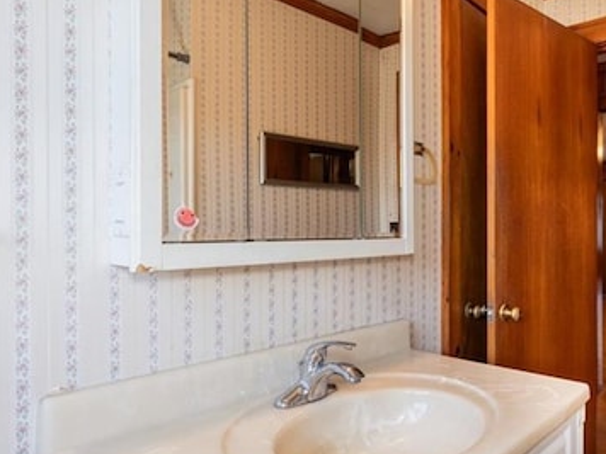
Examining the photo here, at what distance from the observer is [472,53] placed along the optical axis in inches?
72.3

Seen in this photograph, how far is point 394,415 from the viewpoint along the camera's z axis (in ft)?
3.79

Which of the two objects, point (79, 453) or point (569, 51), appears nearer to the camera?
point (79, 453)

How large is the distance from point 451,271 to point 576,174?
2.35 ft

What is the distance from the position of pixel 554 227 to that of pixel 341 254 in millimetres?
956

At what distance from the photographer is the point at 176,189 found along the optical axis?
103 centimetres

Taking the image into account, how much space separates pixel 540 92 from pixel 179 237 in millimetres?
1371

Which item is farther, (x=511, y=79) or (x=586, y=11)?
(x=586, y=11)

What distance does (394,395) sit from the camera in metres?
1.17

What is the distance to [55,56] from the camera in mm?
957

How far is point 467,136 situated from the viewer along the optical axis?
70.9 inches

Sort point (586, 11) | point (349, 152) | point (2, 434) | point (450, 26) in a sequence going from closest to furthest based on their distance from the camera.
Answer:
point (2, 434)
point (349, 152)
point (450, 26)
point (586, 11)

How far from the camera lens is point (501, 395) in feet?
3.43

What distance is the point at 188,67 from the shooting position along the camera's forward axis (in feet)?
3.50

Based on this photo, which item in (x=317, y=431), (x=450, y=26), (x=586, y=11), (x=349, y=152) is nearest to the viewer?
(x=317, y=431)

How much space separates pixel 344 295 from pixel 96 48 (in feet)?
2.63

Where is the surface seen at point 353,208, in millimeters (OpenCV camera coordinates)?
(143, -50, 1360)

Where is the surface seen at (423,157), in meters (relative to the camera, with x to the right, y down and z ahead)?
(0.40, -0.23, 1.60)

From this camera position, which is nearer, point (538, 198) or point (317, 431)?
point (317, 431)

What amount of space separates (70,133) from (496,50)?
121cm

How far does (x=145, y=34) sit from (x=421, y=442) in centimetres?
100

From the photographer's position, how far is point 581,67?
191cm

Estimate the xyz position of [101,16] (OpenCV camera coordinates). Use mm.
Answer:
(-359, -387, 1010)
